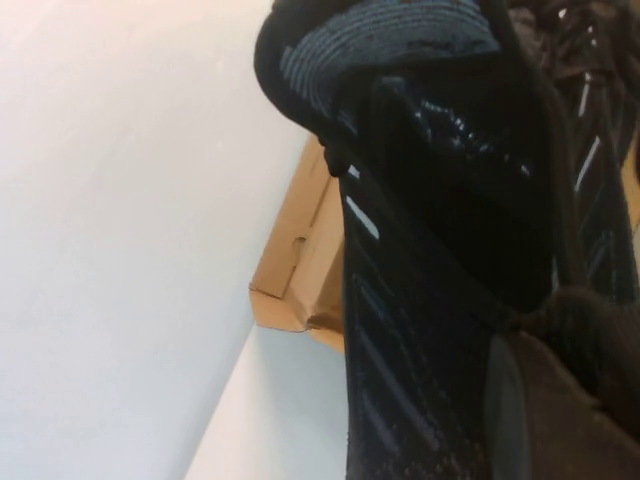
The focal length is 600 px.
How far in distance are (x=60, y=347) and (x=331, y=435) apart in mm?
280

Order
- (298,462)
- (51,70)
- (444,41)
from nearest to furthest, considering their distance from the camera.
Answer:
(444,41) → (51,70) → (298,462)

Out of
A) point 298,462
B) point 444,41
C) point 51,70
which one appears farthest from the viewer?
point 298,462

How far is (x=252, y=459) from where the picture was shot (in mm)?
684

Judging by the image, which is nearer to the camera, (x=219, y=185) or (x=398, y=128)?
(x=398, y=128)

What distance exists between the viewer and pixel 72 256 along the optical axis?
1.893 ft

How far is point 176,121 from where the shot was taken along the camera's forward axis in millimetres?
603

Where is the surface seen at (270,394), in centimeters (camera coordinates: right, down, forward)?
(-5.3, 16.2, 69.6)

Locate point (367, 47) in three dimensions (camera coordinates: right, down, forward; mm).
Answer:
(12, -47, 140)

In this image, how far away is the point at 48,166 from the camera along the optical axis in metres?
0.54

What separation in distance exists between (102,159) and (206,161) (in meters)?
0.11

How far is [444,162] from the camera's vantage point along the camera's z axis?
150 millimetres

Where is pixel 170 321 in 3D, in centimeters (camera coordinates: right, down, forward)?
(-16.1, 7.5, 67.2)

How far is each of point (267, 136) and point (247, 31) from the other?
11.2 centimetres

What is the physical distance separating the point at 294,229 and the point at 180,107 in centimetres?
18.9

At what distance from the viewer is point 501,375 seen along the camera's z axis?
10.4 cm

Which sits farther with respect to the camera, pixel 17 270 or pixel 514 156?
pixel 17 270

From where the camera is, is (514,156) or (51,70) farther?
(51,70)

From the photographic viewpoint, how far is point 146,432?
69.7cm

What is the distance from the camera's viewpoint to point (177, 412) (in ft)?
2.35

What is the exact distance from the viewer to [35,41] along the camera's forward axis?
1.644 ft

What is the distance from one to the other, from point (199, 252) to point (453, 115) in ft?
1.79

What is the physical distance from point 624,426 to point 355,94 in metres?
0.10
